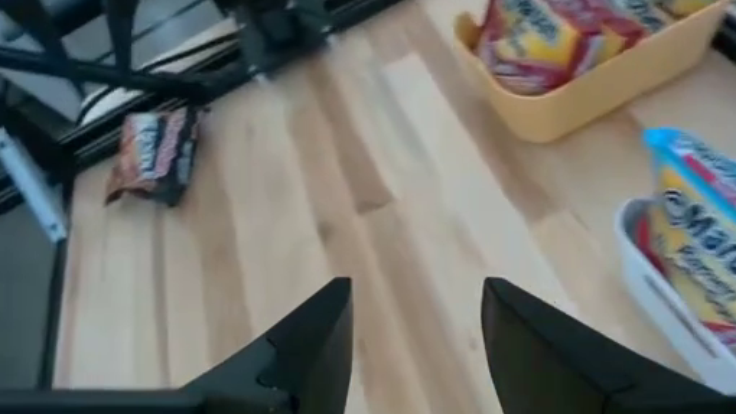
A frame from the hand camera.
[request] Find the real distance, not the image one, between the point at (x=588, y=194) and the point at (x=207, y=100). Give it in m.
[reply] Somewhere around 0.497m.
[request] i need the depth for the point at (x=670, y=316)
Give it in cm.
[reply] Approximately 29.1cm.
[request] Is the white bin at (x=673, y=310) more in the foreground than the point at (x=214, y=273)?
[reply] yes
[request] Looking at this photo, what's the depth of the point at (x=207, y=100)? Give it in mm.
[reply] Estimated at 643mm.
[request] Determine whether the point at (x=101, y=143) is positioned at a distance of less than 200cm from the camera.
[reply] yes
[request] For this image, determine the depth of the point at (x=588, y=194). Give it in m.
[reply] 0.386m from the camera.
